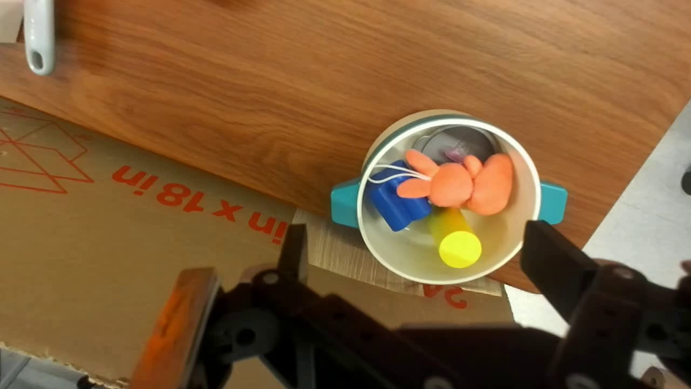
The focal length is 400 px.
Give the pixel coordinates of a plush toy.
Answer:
[453, 186]

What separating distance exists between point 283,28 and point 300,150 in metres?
0.10

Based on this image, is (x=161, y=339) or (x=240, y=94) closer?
(x=161, y=339)

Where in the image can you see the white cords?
(420, 176)

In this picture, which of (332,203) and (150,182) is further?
(150,182)

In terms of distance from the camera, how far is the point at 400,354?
7.6cm

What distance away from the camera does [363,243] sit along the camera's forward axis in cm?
38.0

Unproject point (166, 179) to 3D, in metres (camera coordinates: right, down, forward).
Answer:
(-0.163, -0.014, 0.363)

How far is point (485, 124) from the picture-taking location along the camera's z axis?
0.26 meters

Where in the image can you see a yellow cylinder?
(460, 250)

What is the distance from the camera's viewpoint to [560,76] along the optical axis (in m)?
0.30

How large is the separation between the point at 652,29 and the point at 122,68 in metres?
0.40

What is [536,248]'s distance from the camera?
0.15 m

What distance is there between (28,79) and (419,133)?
0.32 m

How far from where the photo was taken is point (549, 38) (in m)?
0.29

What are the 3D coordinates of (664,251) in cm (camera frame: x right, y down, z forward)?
(98.5, 17.6, 121.9)

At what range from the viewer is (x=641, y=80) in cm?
29.8

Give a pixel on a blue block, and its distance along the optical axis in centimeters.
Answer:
(396,202), 29.8 centimeters

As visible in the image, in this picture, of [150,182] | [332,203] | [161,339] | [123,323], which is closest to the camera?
[161,339]

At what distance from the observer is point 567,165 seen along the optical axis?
1.069 feet

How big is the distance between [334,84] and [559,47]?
0.17 metres
